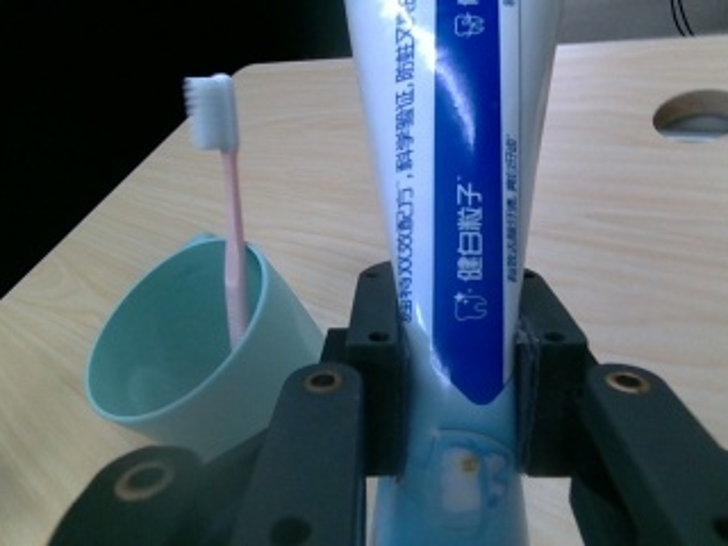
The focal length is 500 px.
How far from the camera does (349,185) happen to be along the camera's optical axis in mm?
387

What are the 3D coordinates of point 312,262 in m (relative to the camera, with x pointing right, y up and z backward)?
(-0.035, 0.007, -0.348)

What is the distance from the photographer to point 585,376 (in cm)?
7.2

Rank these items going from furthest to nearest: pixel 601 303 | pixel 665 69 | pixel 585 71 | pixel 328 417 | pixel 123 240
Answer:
1. pixel 123 240
2. pixel 585 71
3. pixel 665 69
4. pixel 601 303
5. pixel 328 417

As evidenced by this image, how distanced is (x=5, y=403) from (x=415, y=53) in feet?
1.482

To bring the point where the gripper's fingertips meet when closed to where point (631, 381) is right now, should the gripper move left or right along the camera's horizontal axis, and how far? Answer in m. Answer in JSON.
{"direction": "right", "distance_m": 0.021}

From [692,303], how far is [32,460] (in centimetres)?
41.0

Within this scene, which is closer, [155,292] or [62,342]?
[155,292]

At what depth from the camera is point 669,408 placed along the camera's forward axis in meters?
0.061

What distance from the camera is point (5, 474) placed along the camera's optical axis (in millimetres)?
350

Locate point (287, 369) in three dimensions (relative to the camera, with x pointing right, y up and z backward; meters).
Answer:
(-0.030, -0.038, -0.200)

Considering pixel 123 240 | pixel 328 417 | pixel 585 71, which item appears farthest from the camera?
pixel 123 240

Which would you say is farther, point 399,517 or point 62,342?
point 62,342

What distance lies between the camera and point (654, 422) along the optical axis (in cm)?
5.9

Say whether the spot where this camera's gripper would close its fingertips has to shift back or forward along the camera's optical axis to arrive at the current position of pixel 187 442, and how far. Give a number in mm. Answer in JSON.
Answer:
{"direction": "forward", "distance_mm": 79}

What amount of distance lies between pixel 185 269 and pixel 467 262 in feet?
0.617

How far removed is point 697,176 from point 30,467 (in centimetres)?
45.0

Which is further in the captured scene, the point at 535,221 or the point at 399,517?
the point at 535,221

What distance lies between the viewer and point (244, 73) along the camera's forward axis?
0.632 metres

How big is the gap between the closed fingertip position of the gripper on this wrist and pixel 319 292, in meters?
0.220

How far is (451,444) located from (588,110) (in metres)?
0.312

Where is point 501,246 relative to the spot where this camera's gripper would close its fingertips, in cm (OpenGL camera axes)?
(0.5, 1.1, 3.2)

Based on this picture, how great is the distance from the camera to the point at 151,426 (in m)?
0.179

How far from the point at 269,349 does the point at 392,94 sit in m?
0.130

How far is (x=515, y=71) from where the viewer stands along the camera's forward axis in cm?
7.7

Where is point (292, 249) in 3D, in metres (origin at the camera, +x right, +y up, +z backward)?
(-0.052, 0.018, -0.367)

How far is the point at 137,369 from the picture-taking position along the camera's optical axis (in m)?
0.230
